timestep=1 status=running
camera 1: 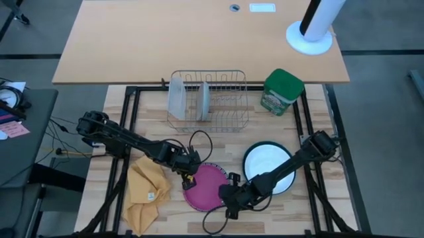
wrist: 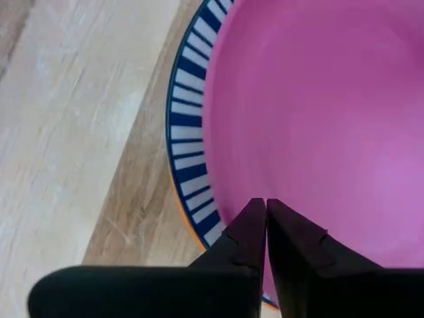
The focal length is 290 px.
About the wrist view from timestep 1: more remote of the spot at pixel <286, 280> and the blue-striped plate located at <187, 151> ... The blue-striped plate located at <187, 151>.
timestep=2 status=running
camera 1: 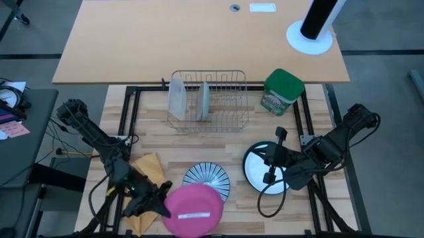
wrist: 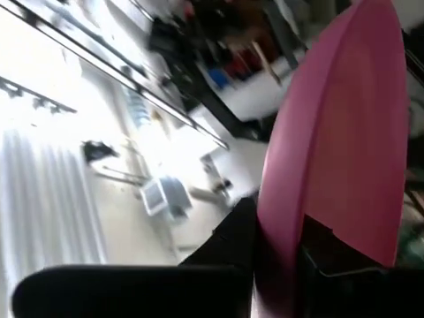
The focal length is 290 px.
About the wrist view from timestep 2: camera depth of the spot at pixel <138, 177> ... 2962 mm.
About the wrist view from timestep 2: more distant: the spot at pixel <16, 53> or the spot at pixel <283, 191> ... The spot at pixel <16, 53>.
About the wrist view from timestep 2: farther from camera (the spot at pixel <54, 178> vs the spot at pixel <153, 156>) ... The spot at pixel <153, 156>.
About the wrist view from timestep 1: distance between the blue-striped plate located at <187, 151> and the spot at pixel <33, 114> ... 89 mm.
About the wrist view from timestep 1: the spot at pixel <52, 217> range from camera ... 162 mm.
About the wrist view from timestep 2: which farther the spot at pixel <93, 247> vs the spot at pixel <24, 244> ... The spot at pixel <93, 247>.
